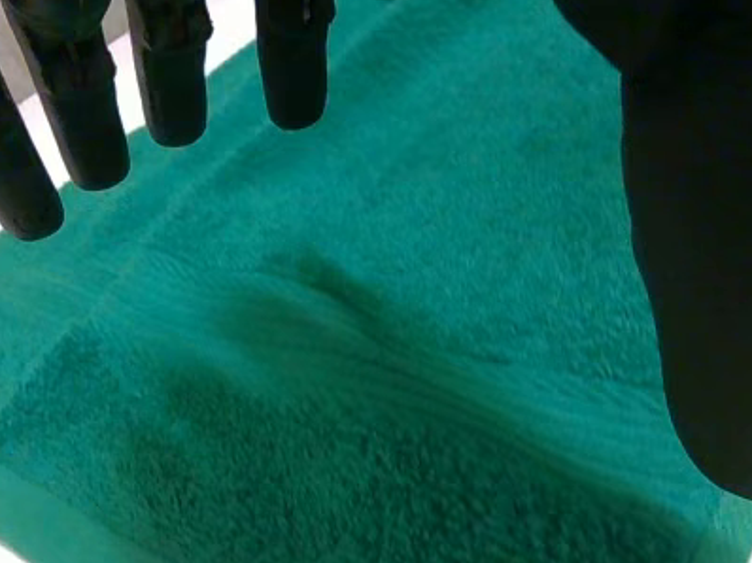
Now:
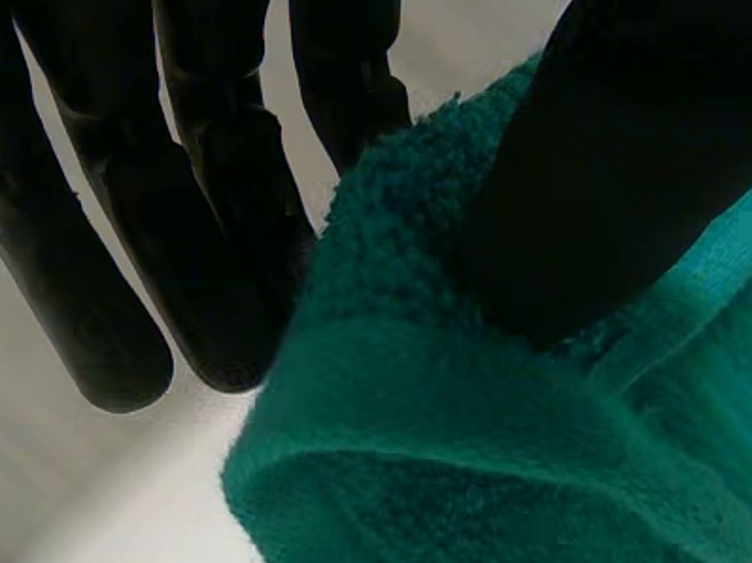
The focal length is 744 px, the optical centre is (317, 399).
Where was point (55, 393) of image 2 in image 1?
out of view
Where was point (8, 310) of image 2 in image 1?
out of view
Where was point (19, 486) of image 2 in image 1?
out of view
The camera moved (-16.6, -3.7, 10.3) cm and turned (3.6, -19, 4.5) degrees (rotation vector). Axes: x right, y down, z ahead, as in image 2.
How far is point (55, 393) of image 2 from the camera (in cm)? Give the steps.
Same point in image 1: out of view, so can't triangulate
Depth by eye ≈ 64.1 cm
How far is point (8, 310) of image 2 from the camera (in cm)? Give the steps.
Same point in image 1: out of view, so can't triangulate
Depth by eye ≈ 61.1 cm
